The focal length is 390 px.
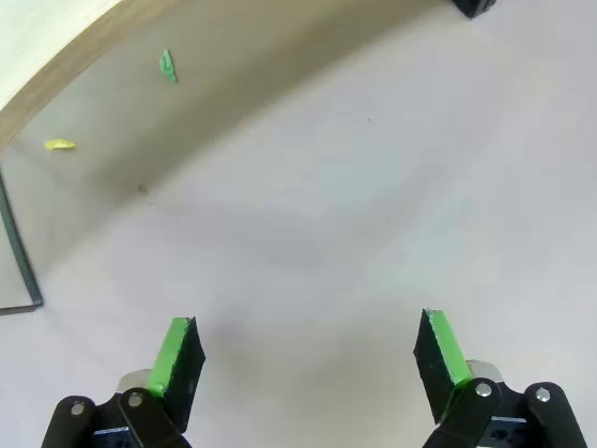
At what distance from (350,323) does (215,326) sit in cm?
8.7

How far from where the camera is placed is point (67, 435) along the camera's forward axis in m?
0.08

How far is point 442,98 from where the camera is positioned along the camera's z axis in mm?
235

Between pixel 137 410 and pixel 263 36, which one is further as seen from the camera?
pixel 263 36

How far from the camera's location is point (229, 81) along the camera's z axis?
25.5 centimetres

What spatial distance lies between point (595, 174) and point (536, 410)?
0.708 ft

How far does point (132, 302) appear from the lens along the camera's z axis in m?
0.25

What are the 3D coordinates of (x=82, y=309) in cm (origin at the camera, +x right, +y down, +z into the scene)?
(-16.3, 6.5, 25.8)

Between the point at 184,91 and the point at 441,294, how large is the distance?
221 millimetres

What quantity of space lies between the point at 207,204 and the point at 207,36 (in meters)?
0.13

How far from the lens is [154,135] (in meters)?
0.26

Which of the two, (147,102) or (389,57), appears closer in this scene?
(389,57)

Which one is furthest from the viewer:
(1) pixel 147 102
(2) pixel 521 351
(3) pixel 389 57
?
(1) pixel 147 102

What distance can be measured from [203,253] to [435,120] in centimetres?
17.4

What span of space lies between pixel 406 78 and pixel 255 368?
0.21 metres

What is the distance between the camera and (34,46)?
9.5 centimetres

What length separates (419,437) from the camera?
220 millimetres

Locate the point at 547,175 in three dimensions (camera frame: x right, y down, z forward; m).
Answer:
(0.166, -0.032, 0.222)

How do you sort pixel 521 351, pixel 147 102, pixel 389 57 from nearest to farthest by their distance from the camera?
pixel 521 351, pixel 389 57, pixel 147 102

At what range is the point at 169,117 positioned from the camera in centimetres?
25.9

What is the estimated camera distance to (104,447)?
8.7cm

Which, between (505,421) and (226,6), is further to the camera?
(226,6)

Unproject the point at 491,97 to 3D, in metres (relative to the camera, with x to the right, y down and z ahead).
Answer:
(0.130, -0.085, 0.230)
